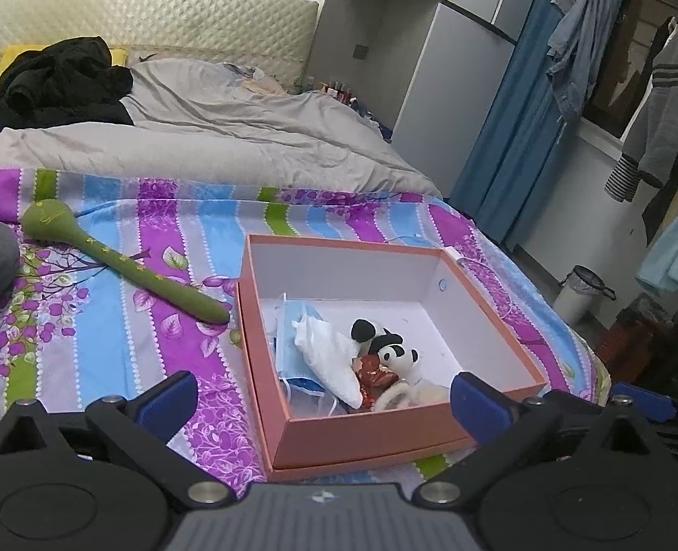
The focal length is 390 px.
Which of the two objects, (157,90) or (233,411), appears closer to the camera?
(233,411)

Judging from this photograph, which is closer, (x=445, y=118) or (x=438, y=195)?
(x=438, y=195)

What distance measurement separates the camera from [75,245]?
0.546 meters

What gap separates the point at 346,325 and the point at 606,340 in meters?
1.573

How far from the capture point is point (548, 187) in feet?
7.155

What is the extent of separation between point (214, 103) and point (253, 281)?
0.807 meters

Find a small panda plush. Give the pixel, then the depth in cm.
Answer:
[392,356], 49.7 cm

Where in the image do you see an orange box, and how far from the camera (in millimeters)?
(368, 430), 352 millimeters

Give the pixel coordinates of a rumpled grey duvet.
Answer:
(221,133)

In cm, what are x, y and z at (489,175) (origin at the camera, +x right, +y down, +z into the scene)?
(99.9, -66.5, 243.1)

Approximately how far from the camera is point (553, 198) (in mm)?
2198

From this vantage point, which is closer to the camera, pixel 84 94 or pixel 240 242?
pixel 240 242

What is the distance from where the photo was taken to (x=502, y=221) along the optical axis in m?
2.345

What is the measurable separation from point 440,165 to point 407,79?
658mm

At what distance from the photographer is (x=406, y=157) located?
2.209m

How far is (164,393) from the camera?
0.104 meters

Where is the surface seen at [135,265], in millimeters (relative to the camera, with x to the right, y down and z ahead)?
(-309, -17, 544)

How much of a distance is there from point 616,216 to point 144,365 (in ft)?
7.775

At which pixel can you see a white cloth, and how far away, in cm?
[326,356], 45.9 cm

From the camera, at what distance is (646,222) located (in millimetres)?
1128

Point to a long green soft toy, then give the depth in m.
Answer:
(127, 267), 0.539 m

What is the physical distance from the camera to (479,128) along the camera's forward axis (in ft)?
7.707
